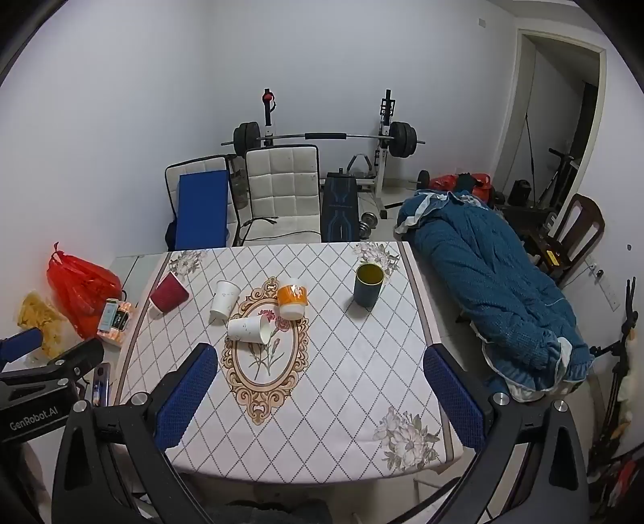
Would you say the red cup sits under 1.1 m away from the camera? yes
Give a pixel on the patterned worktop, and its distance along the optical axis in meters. (354, 383), 0.5 m
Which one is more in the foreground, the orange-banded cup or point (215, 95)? the orange-banded cup
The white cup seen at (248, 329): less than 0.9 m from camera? yes
